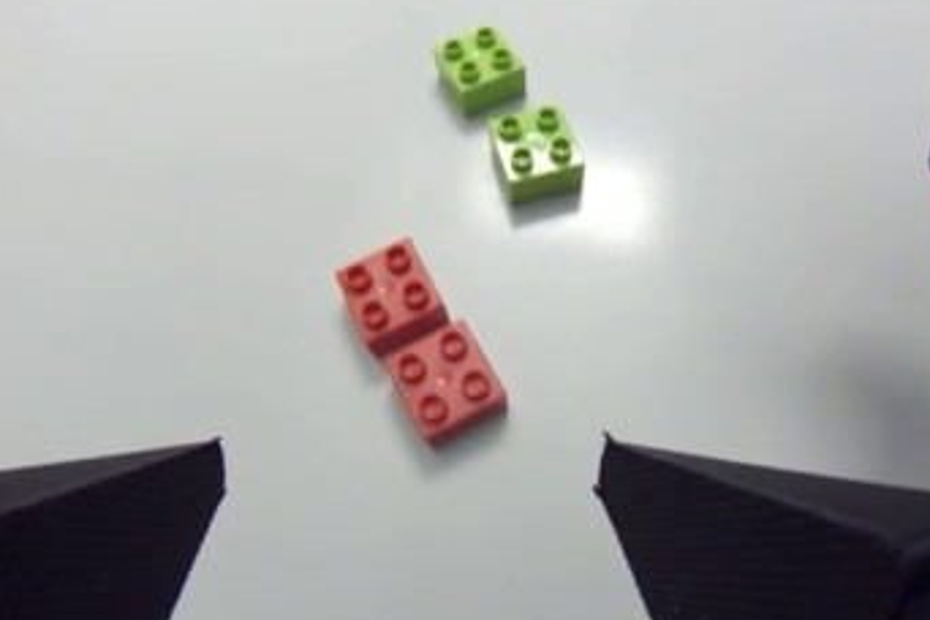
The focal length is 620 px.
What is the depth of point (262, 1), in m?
0.330
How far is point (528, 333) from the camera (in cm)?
22.5
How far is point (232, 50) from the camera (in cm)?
31.7
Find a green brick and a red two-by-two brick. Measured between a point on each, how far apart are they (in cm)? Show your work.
Green brick: at (479, 66), depth ≈ 25.1 cm
Red two-by-two brick: at (395, 305), depth ≈ 21.8 cm
Gap in the image plane ≈ 10.7 cm
Depth gap = 25.1 - 21.8 = 3.3 cm
Straight-line distance = √(gap in the image plane² + depth gap²) = √(10.7² + 3.3²) = 11.2 cm
